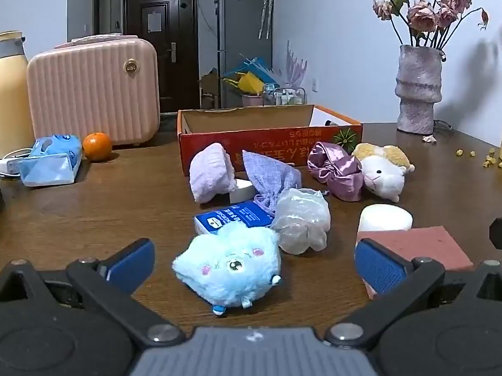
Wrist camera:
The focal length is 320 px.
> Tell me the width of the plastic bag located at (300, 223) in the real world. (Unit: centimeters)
5.6 centimeters
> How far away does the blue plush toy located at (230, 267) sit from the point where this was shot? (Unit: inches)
9.5 inches
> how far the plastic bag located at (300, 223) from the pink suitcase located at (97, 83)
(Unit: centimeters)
53.7 centimeters
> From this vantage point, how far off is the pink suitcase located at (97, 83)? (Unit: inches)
23.4 inches
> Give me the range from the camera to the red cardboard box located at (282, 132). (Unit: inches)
20.5 inches
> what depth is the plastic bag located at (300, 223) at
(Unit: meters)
0.289 meters
